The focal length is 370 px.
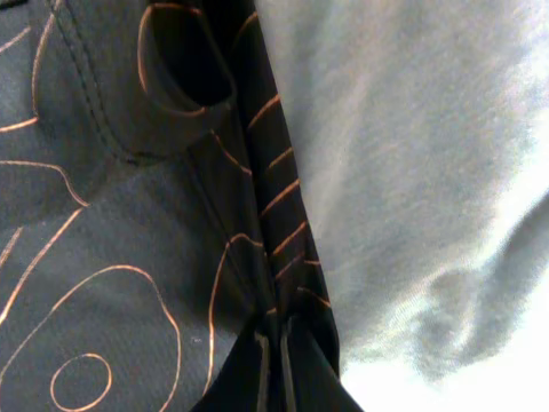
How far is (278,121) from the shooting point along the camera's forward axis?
0.084m

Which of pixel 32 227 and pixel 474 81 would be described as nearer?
pixel 474 81

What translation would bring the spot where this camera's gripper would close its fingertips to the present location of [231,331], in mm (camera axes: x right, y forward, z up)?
(-10, 2, 2)

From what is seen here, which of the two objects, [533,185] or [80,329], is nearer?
[533,185]

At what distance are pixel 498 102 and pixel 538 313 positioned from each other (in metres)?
0.050

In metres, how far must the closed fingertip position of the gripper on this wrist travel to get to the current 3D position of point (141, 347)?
0.038

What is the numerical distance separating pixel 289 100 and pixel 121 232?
0.053m

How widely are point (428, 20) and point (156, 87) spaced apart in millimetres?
61

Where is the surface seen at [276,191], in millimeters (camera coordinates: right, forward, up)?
(0, 87, 3)

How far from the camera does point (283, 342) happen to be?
7.5cm

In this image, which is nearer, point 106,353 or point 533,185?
point 533,185

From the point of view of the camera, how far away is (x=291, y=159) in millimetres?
85

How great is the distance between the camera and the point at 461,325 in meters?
0.091

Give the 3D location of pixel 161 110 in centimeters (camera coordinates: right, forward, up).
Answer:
(-2.6, 8.6, 2.2)

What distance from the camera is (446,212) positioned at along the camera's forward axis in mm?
85

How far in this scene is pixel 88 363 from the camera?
10.7 centimetres

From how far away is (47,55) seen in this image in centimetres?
8.7

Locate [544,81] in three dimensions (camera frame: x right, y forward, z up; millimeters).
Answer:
(55, 74, 25)

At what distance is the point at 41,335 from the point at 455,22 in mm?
134

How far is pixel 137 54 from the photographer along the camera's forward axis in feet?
0.272

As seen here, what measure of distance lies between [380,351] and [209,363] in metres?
0.046

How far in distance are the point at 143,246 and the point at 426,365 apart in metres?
0.078

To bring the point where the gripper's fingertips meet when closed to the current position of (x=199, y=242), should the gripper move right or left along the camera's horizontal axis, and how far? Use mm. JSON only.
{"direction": "left", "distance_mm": 18}

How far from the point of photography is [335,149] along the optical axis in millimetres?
85
